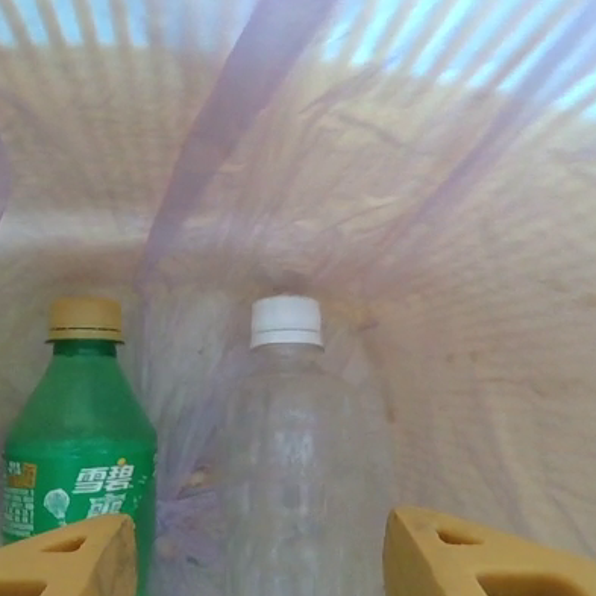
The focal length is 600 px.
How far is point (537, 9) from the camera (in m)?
0.084
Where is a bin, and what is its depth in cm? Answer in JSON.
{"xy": [528, 153], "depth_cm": 12.1}
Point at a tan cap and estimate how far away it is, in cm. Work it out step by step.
Position in the image: (85, 317)
Opposite edges: (51, 317), (120, 320)
Size in pixels = √((120 − 51)² + (320 − 317)²) = 69 px
Actual size ≈ 2.7 cm
Distance = focal length × actual size / size in pixels = 600 × 2.7 / 69 = 23.5 cm
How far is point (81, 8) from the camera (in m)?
0.087
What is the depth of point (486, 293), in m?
0.184
